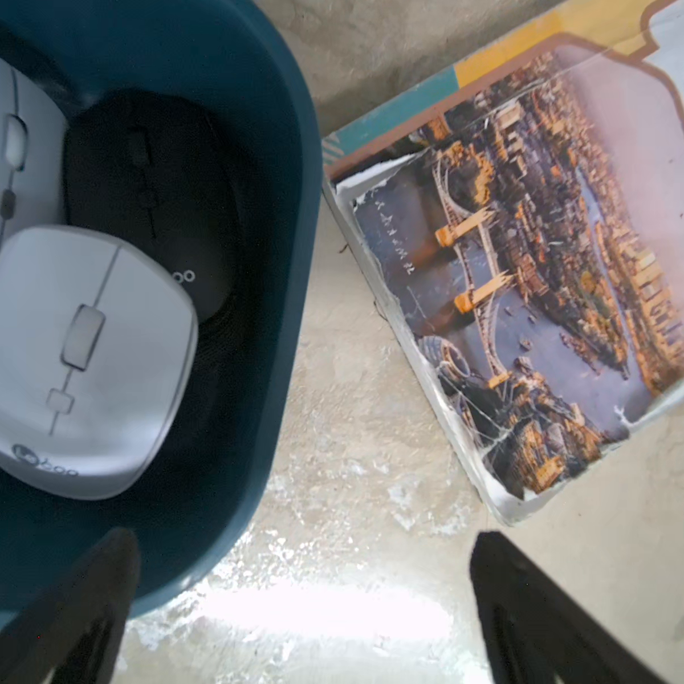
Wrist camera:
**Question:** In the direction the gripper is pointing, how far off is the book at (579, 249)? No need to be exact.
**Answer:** Roughly 0.11 m ahead of the tips.

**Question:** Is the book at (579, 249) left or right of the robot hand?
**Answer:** For the book at (579, 249), it's right.

